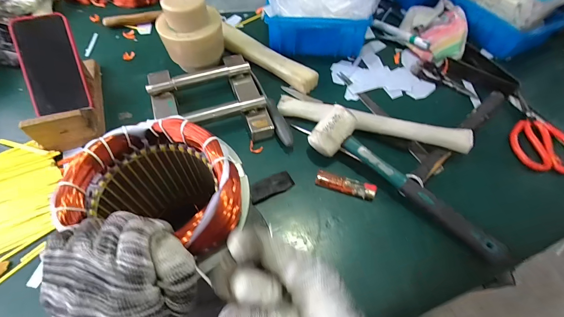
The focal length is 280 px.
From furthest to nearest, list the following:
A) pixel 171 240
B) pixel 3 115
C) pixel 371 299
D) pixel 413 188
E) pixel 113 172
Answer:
pixel 3 115, pixel 413 188, pixel 371 299, pixel 113 172, pixel 171 240

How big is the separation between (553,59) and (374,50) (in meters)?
0.370

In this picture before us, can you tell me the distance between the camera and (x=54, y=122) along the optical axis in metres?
0.399

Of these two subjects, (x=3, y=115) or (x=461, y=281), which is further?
(x=3, y=115)

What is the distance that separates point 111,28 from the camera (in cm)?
62.5

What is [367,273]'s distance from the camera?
350 mm

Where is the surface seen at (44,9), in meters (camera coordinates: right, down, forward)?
(-0.541, -0.340, 0.631)

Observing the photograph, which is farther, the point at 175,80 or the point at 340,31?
the point at 340,31

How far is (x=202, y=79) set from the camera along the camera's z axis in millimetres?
476

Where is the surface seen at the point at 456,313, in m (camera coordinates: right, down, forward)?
(0.595, 0.528, 0.943)

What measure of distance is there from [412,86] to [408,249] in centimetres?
30.9

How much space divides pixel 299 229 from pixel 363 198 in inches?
4.05

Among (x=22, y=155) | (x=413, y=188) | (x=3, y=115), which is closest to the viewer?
(x=413, y=188)

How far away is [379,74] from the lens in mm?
536

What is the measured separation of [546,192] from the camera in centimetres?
41.5

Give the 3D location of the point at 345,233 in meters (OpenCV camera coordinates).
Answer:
(0.087, 0.101, 0.375)

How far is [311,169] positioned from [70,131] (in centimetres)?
36.9

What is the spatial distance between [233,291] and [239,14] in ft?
2.115

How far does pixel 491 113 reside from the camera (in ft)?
1.555

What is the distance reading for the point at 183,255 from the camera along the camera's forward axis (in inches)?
6.93

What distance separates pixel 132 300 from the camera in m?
0.157

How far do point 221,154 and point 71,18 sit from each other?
68.0cm
